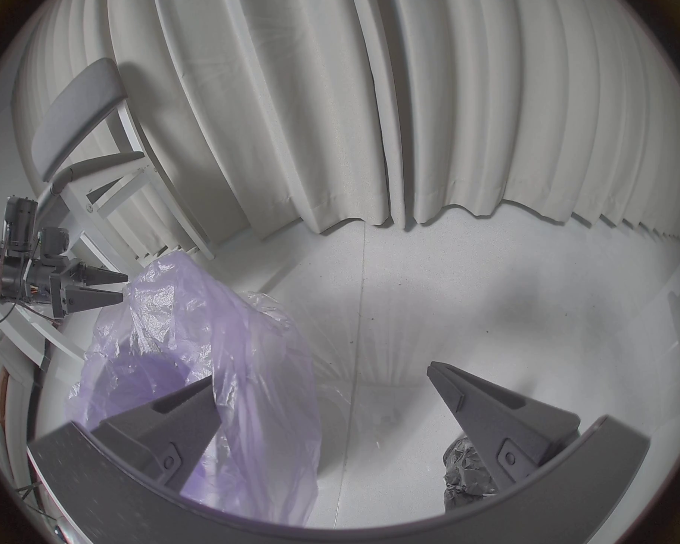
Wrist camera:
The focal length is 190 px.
Between pixel [289, 233] and pixel [332, 134], what's the distance? I need it in centimetres. No need to be exact. Reply in plain English.
Answer:
33 centimetres
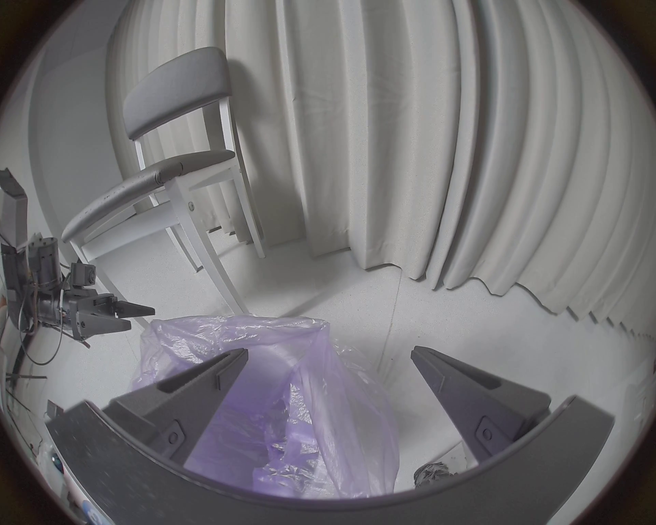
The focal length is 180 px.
Between pixel [466, 332] and pixel [347, 333], what's the distance? I need it in centimetres. No need to be exact. Reply in plain English.
Answer:
34 centimetres
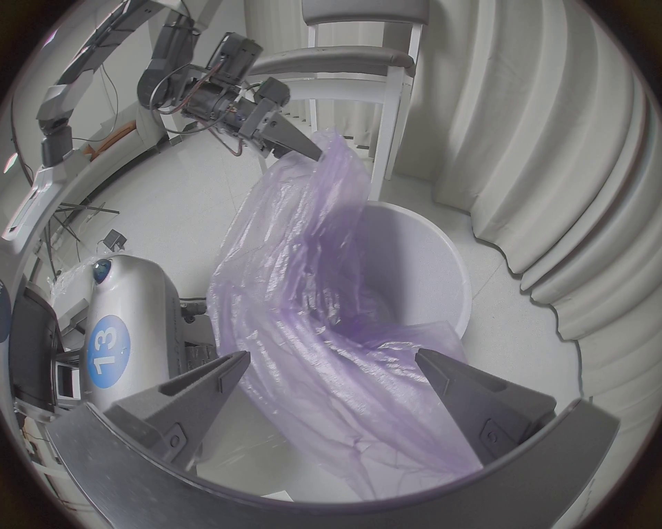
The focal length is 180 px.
Between pixel [423, 319] and pixel [186, 159], what's the distance? I need it in centimetres. No need to be exact. Reply in plain English.
Answer:
175 centimetres
